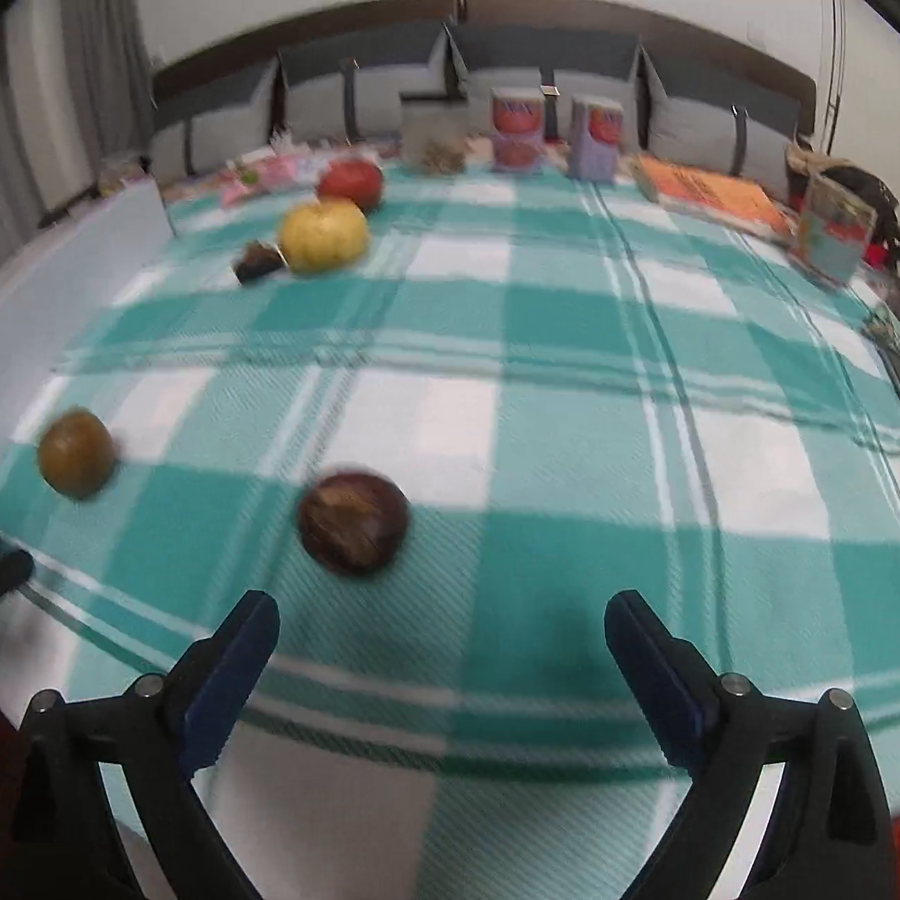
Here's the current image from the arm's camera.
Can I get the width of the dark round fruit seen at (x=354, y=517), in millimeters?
Somewhere near 39 millimeters.
